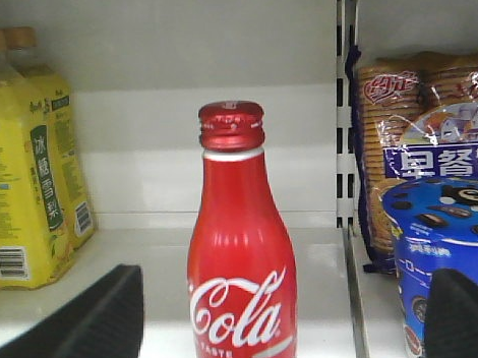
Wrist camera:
A robot reported the biscuit pack near column 467, row 152 as the less distant object compared with the blue cup near column 467, row 244. Was that report accurate? -> No.
To push the biscuit pack near column 467, row 152 toward the gripper, which side of it should your hand go on, left or right, as seen from the camera? -> Right.
If this scene were split into depth-ordered layers for compositing, would the layer for the biscuit pack near column 467, row 152 sit above the layer for the blue cup near column 467, row 244? -> No.
To push the blue cup near column 467, row 244 out of the shot without it ever being centred, should the camera turn left or right? -> Left.
